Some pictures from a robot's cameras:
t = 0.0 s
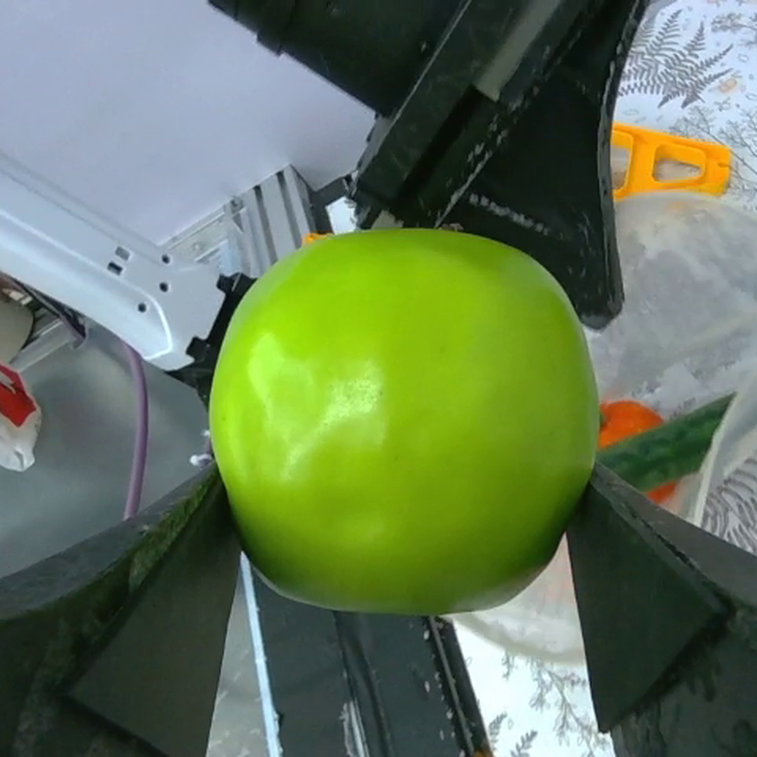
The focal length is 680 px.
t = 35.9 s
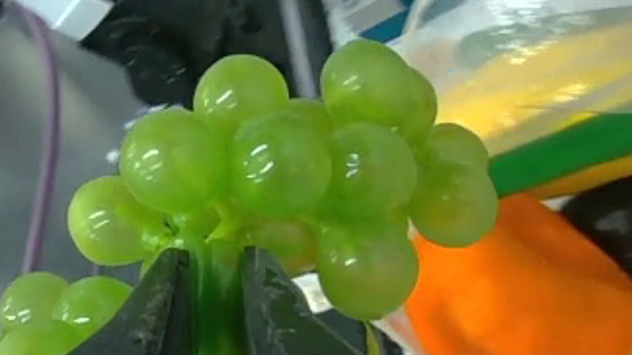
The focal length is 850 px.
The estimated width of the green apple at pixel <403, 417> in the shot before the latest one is 0.067 m.
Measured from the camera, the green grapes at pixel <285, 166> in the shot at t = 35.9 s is 0.148 m away.
